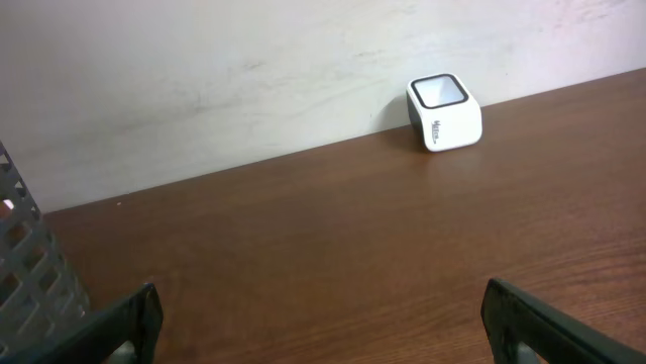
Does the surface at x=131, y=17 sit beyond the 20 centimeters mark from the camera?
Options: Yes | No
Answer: Yes
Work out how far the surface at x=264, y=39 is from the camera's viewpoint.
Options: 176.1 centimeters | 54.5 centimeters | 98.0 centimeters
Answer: 54.5 centimeters
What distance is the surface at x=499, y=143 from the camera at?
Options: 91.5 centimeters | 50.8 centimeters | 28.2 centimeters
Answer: 50.8 centimeters
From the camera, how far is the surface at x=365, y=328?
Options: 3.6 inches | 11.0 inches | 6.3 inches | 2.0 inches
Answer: 11.0 inches
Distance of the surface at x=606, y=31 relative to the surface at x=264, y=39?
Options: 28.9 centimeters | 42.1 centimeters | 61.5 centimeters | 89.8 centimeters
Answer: 61.5 centimeters
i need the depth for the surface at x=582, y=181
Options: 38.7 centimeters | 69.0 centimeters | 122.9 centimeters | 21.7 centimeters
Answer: 38.7 centimeters
